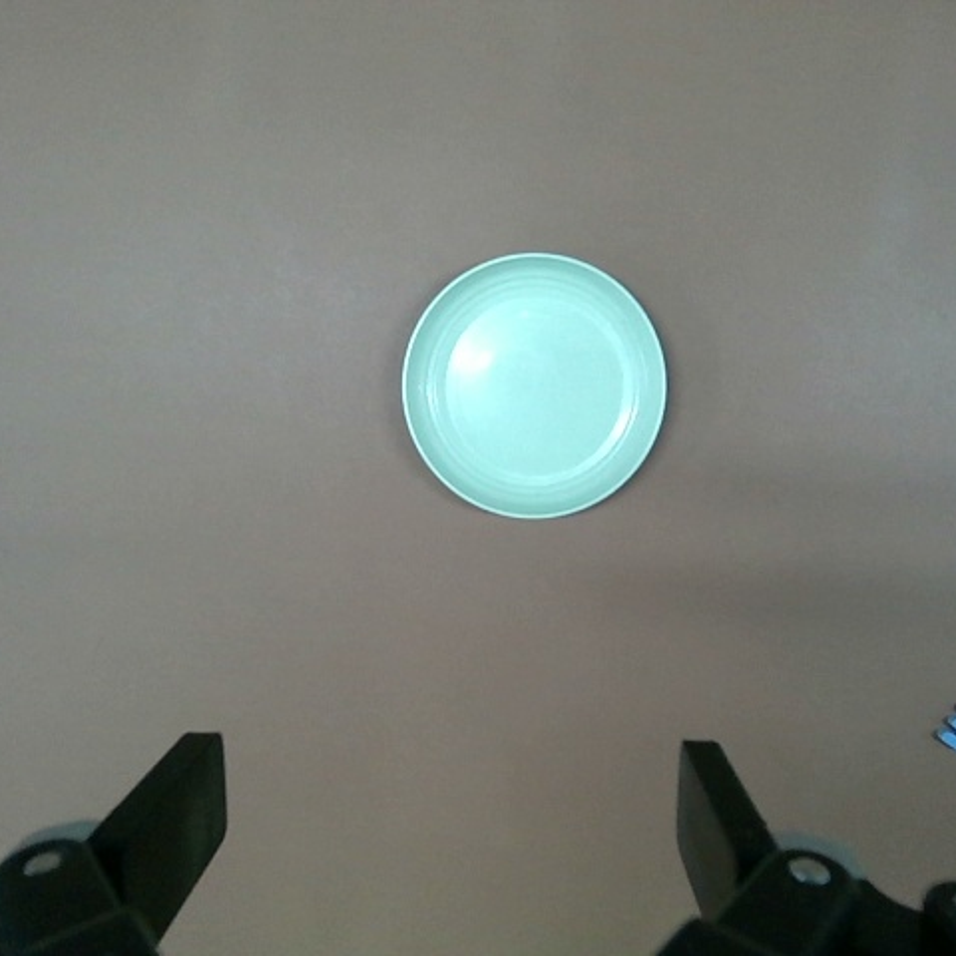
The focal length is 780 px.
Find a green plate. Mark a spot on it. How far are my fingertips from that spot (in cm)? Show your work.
Where the fingertips would meet: pixel (453, 778), depth: about 16.4 cm
Green plate: pixel (532, 367), depth: about 60.4 cm
Ahead = object depth - fingertip depth = 60.4 - 16.4 = 44.0 cm
Right of the fingertips: about 3.4 cm
Down from the fingertips: about -15.5 cm
Straight-line distance = sqrt(ahead^2 + right^2 + down^2) = sqrt(44.0^2 + 3.4^2 + (-15.5)^2) = 46.8 cm
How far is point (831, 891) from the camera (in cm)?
10.0
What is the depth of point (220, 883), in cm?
67.7
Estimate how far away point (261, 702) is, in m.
0.654
